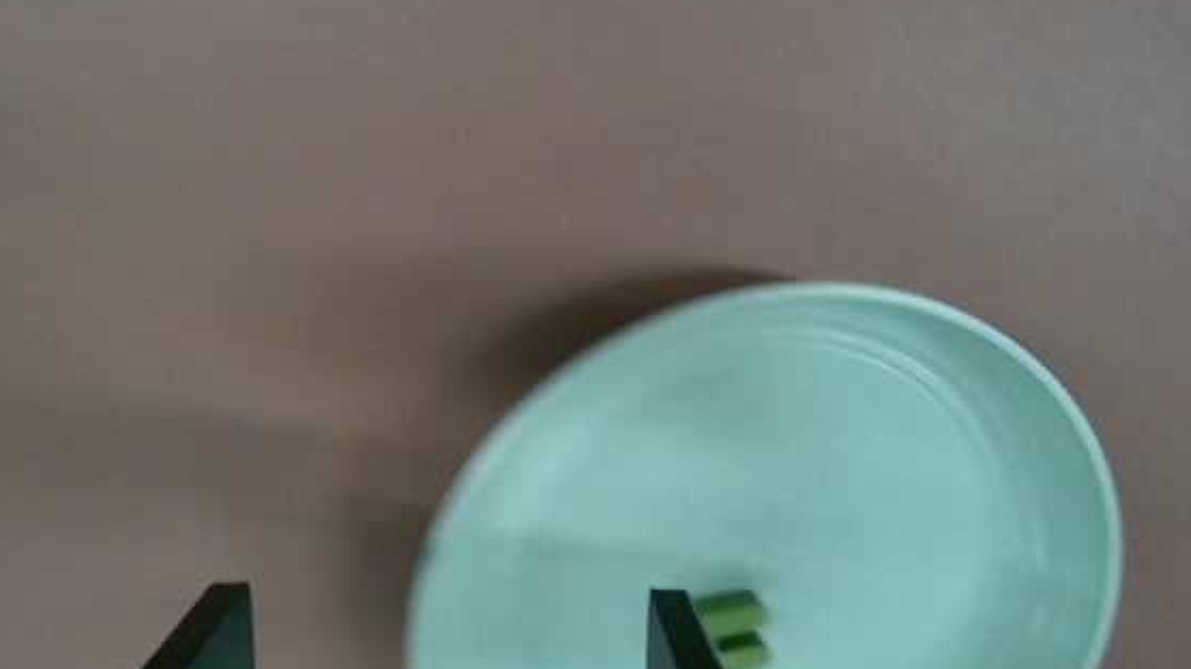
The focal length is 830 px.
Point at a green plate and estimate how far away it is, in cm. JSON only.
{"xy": [827, 442], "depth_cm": 23.4}
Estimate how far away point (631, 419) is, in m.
0.23
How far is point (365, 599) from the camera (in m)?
0.24
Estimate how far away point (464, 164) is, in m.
0.21
